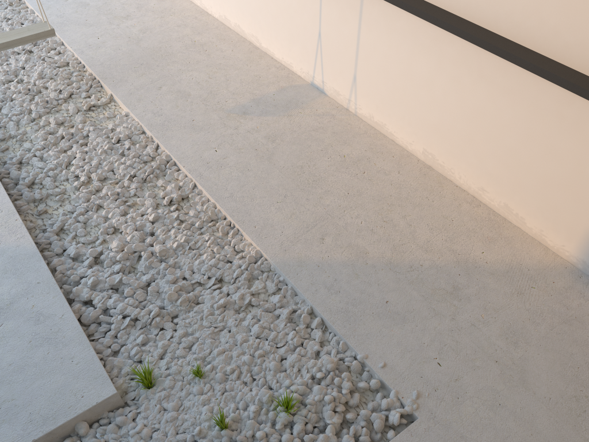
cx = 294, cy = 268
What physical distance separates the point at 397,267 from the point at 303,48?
1.70 metres

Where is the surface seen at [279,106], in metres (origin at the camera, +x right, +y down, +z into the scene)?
(-0.09, -1.00, 3.13)

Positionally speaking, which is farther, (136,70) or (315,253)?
(136,70)

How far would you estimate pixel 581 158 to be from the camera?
6.64 ft

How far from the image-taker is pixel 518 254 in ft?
7.66

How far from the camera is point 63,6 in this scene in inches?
161

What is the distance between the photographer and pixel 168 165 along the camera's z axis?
2.80m

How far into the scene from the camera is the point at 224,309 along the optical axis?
2175mm

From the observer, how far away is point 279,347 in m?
2.06

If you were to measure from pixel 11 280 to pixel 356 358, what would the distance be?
1.49 m

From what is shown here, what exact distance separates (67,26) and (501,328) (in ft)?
12.3

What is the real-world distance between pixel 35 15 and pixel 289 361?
3.71 meters

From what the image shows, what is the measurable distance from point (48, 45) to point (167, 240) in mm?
2329

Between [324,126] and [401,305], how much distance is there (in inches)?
52.4

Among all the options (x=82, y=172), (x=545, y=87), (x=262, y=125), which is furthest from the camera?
(x=262, y=125)

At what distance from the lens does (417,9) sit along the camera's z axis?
2210mm

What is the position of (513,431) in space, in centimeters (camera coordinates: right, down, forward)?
(77, 57, 179)

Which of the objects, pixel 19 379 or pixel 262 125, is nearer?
pixel 19 379

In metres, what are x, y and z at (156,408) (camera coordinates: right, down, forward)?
(-0.51, 0.51, 1.86)

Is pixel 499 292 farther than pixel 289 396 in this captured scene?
Yes

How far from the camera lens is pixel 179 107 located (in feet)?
10.3

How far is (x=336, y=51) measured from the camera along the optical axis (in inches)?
116

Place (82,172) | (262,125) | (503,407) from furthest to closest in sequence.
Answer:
(262,125), (82,172), (503,407)
